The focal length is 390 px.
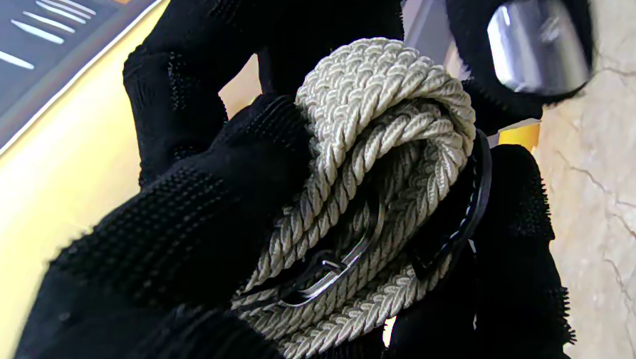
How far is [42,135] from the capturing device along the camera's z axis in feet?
1.627

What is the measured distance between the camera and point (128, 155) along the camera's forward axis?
1.626 feet

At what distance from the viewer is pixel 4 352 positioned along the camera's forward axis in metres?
0.385

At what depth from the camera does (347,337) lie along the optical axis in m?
0.101

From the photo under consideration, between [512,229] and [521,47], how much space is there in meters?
0.050

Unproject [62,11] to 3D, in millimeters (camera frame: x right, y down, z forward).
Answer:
(-372, -245, 596)

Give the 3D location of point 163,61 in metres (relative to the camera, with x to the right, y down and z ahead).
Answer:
(-0.041, -0.032, 0.109)

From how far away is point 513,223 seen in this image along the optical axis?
0.332 feet

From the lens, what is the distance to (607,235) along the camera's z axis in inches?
13.02

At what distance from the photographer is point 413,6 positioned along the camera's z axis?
2.296ft

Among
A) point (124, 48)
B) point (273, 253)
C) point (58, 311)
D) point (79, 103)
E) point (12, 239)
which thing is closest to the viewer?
point (58, 311)

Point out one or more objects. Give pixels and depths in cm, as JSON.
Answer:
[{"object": "metal buckle", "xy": [325, 268], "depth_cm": 10.0}, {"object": "coil", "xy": [382, 123], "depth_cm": 9.0}]

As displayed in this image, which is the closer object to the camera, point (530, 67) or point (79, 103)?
point (530, 67)

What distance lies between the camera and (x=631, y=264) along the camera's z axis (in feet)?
0.942

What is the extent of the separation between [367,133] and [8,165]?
20.87 inches

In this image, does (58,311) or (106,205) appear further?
(106,205)

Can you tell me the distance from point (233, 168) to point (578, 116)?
532 millimetres
